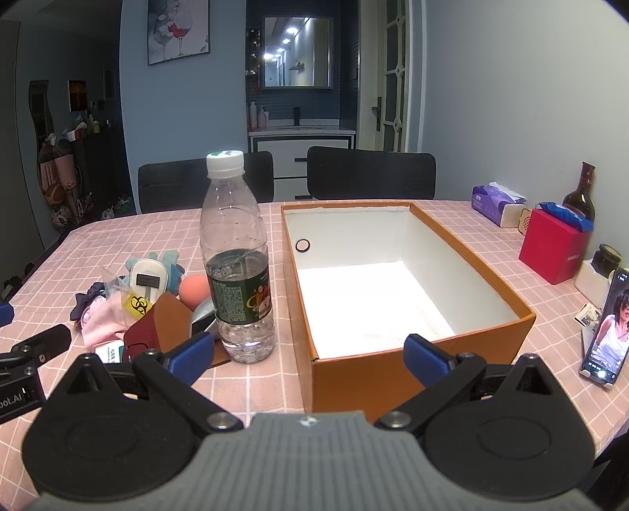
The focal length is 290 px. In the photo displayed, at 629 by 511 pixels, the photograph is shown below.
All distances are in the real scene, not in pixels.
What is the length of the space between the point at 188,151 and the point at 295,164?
0.770 metres

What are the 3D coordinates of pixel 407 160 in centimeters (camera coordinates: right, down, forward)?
(29.9, -32.5, 83.1)

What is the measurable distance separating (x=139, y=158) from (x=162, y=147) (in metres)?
0.200

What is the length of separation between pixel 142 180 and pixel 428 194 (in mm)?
861

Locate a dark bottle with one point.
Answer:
(582,192)

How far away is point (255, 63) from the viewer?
1.838 meters

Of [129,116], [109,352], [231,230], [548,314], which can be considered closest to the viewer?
[231,230]

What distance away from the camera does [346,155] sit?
2.731 feet

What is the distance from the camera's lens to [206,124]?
5.667ft

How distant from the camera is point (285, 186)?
2.127 meters

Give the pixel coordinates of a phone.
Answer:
(607, 334)

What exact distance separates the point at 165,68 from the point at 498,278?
212.8cm

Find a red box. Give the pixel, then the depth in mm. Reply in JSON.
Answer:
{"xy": [550, 252], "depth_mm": 435}

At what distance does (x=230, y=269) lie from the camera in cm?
24.8

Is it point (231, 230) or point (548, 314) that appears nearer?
point (231, 230)

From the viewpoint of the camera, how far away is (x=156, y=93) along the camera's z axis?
1540 mm

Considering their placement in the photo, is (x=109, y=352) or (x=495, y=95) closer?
(x=109, y=352)

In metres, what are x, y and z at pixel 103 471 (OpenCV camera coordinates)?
(-0.040, 0.040, 0.036)

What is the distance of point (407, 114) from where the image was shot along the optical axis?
3.909ft

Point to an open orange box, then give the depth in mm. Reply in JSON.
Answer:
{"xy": [393, 275], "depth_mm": 463}

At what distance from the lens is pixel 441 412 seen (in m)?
0.064
